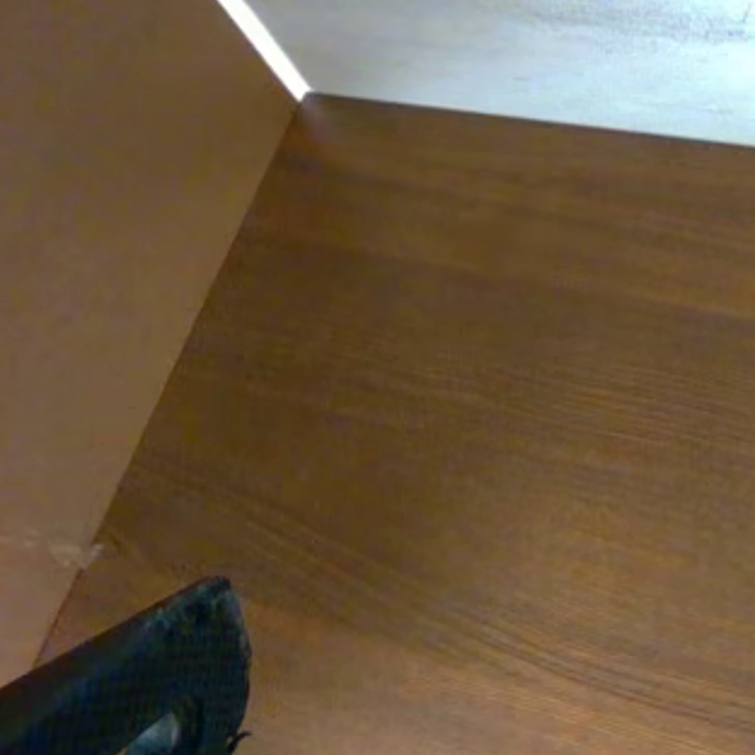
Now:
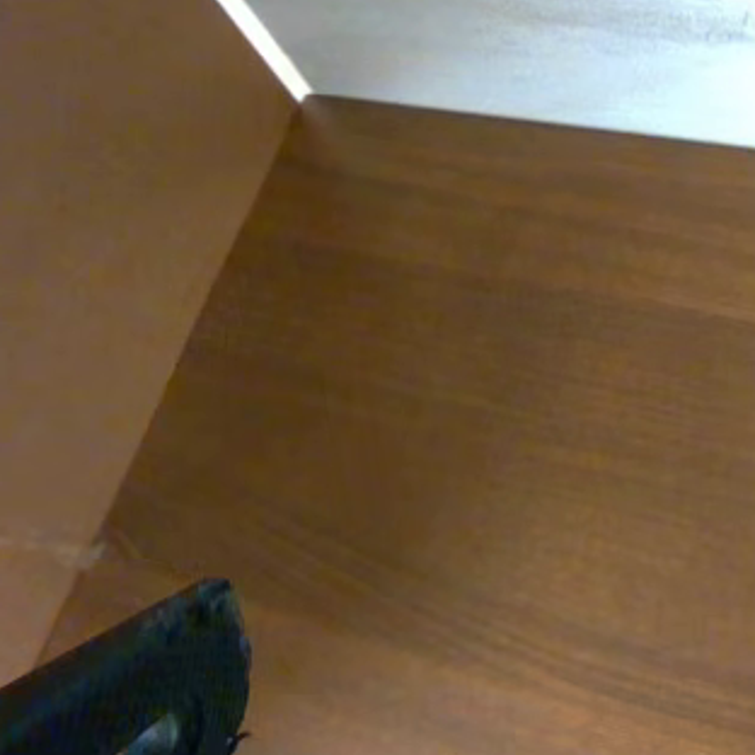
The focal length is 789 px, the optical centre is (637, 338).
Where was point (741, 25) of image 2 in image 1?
[741, 23]
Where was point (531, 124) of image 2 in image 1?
[531, 123]
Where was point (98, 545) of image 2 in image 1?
[96, 544]
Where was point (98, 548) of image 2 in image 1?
[96, 546]
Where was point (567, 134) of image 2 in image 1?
[567, 133]
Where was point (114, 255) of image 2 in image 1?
[114, 253]
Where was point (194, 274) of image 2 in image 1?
[194, 272]
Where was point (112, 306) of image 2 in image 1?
[112, 304]
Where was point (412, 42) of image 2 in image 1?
[412, 40]
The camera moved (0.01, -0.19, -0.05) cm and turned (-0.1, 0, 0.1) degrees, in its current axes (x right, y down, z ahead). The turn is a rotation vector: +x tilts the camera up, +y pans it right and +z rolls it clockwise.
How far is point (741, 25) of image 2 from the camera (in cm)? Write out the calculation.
Same point in image 1: (741, 23)
Lens distortion: small
Corrected for the turn = (741, 23) rotated by (0.1, 0, -0.1) degrees = (741, 21)
Shift in y = 21 - 25 = -4 px, too small to triangulate
Depth ~ 50.9 cm
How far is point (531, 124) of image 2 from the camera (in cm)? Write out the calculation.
Same point in image 1: (531, 123)
Lens distortion: small
Corrected for the turn = (531, 123) rotated by (0.1, 0, -0.1) degrees = (531, 122)
Shift in y = 122 - 124 = -2 px, too small to triangulate
Depth ~ 67.5 cm
